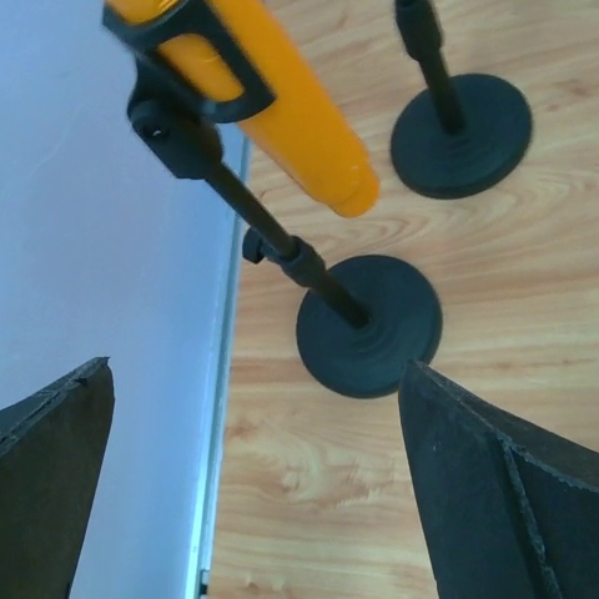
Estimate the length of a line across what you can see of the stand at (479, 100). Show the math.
Real span ≈ 8.7 cm
Opposite edges: (415, 98), (527, 102)
Span in pixels = √((527 - 415)² + (102 - 98)²) = 112 px
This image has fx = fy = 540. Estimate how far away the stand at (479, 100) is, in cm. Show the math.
Distance = focal length × real span / span in pixels = 540 × 8.7 / 112 = 41.9 cm
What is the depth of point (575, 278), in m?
0.360
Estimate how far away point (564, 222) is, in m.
0.375
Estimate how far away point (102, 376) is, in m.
0.136
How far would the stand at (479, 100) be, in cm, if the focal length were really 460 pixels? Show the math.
Distance = focal length × real span / span in pixels = 460 × 8.7 / 112 = 35.7 cm
